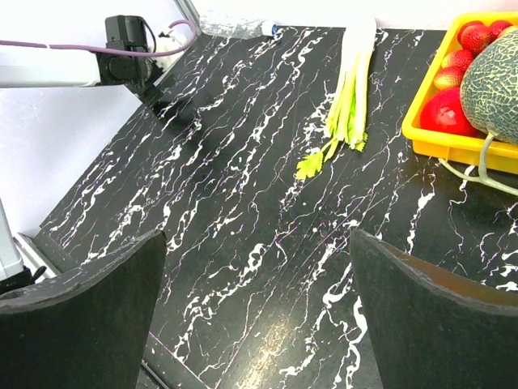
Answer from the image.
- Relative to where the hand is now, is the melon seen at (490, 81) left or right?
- Right
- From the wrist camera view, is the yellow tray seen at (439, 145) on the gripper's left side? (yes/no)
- No
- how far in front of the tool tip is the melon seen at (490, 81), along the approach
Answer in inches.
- 8.2 inches
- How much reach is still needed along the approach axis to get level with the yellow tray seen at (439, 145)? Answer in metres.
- 0.241 metres
